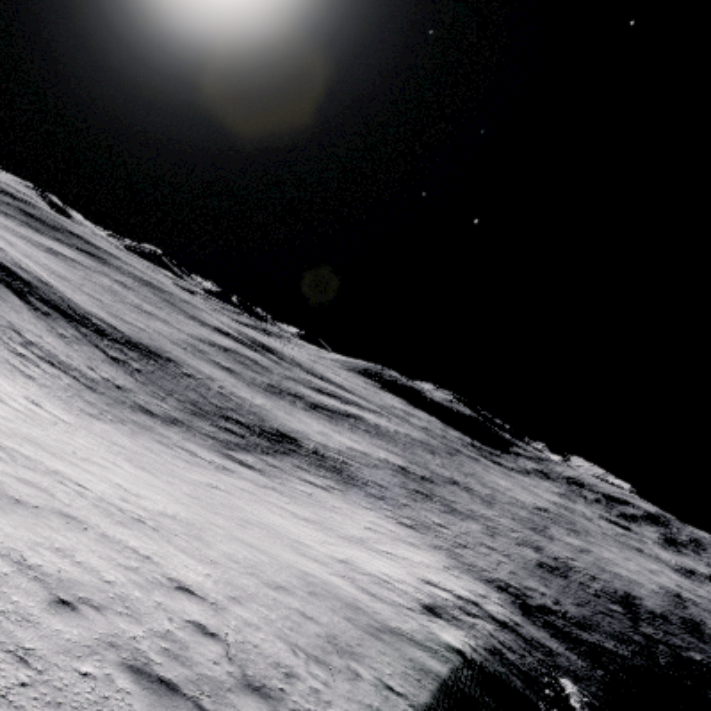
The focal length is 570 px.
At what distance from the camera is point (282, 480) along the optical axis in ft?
109

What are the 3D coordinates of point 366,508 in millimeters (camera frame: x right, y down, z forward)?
(644, 9968, 36375)

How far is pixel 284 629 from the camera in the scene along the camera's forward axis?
10.0 meters

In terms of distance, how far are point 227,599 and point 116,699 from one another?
452 cm

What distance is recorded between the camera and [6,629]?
5.03 m

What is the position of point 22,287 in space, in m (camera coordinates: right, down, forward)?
(-23.61, -4.67, 40.01)

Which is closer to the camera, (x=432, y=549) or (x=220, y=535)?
(x=220, y=535)

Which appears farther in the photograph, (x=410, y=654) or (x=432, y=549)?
(x=432, y=549)

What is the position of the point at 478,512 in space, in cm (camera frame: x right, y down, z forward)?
(1209, 1568, 5615)

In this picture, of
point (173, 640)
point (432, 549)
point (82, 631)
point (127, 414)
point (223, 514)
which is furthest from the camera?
point (432, 549)

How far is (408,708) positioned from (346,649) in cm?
159

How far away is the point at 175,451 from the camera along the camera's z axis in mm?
26595

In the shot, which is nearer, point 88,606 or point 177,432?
point 88,606

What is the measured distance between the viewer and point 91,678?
17.1 ft

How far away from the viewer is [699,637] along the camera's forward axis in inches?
1915

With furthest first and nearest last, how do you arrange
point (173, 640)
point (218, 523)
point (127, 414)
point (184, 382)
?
point (184, 382)
point (127, 414)
point (218, 523)
point (173, 640)

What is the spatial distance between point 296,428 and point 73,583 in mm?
45526

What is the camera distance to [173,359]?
168ft

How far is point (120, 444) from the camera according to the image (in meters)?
21.6

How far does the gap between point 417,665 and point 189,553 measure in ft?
20.8

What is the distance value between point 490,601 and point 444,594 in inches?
238

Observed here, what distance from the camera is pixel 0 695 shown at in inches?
168

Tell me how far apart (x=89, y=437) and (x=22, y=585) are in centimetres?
1476
